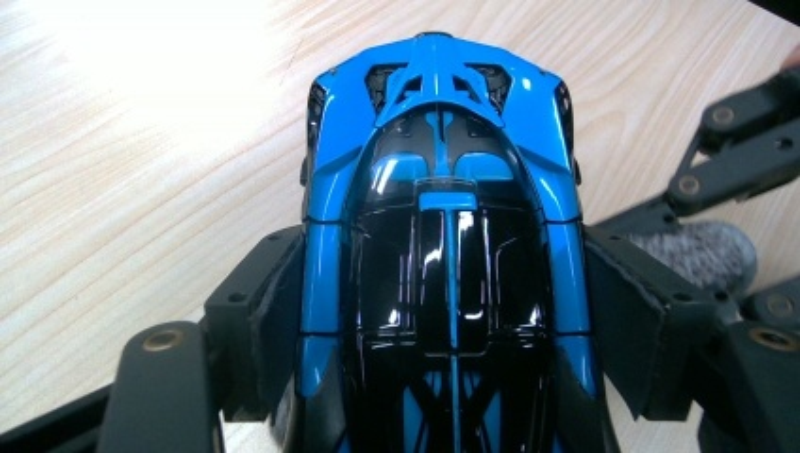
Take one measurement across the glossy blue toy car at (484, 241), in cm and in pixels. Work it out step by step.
Actual size ≈ 5.5 cm
Endpoints: (306, 241), (582, 241)
Size in the image = 582 - 306 = 276 px
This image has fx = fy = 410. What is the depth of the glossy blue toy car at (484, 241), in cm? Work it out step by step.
Depth = focal length × actual size / size in the image = 410 × 5.5 / 276 = 8.2 cm
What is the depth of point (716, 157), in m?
0.117
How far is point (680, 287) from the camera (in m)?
0.063
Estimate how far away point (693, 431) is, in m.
0.171
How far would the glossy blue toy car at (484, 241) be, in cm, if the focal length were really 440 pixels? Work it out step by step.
Depth = focal length × actual size / size in the image = 440 × 5.5 / 276 = 8.8 cm
